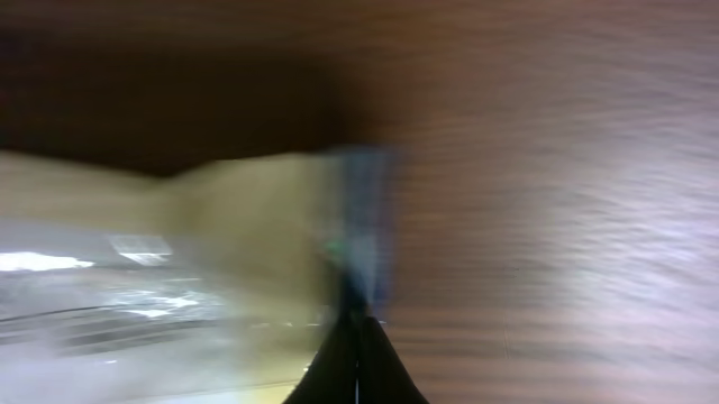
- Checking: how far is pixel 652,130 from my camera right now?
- ~2.7 inches
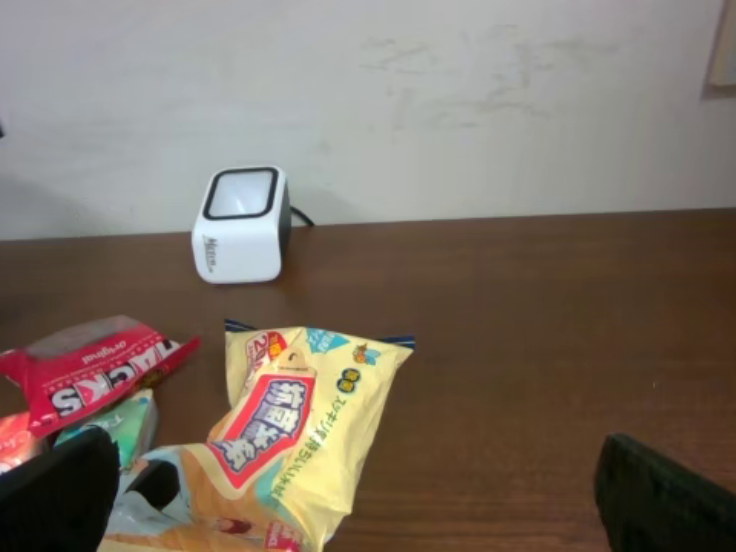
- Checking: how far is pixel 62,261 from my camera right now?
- ~23.7 inches
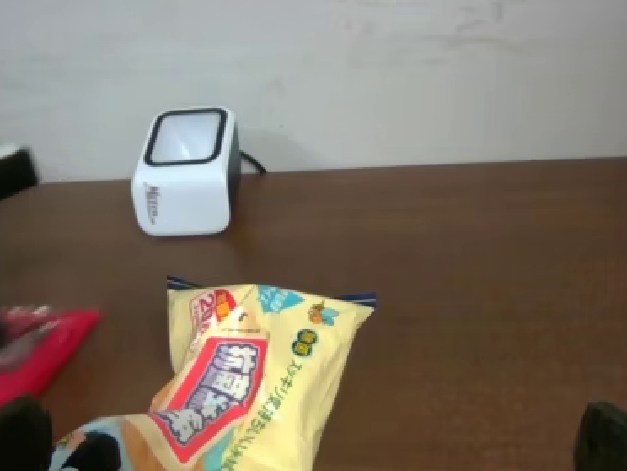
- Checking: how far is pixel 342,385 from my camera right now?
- ~13.3 inches
